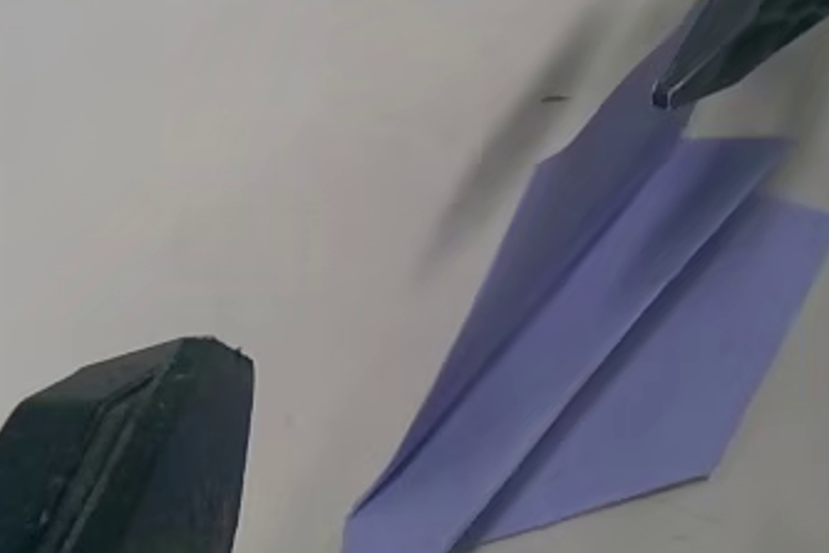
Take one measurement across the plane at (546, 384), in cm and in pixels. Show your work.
Actual span ~ 5.8 cm
Edge pixels: (457, 336), (710, 473)
Apparent span = sqrt((710 - 457)**2 + (473 - 336)**2) = 288 px
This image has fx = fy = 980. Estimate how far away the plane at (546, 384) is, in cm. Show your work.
Distance from the camera = focal length * actual span / apparent span = 980 * 5.8 / 288 = 19.7 cm
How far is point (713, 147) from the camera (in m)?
0.23
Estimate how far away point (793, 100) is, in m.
0.24
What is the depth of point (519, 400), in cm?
19.4
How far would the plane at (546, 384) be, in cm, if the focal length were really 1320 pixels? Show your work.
Distance from the camera = focal length * actual span / apparent span = 1320 * 5.8 / 288 = 26.6 cm
